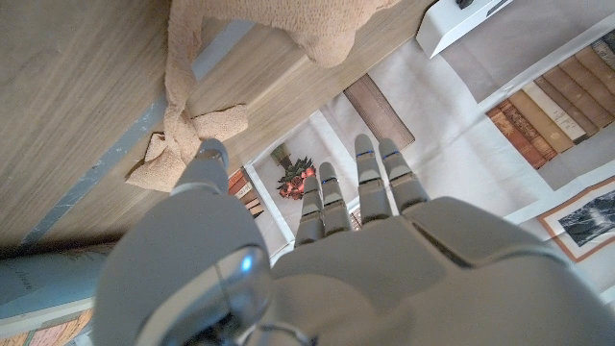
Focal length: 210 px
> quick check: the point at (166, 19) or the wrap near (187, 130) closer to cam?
The point at (166, 19)
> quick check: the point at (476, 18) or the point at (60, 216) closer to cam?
The point at (60, 216)
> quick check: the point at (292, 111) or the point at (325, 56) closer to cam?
The point at (325, 56)
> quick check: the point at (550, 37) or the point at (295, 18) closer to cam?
The point at (295, 18)
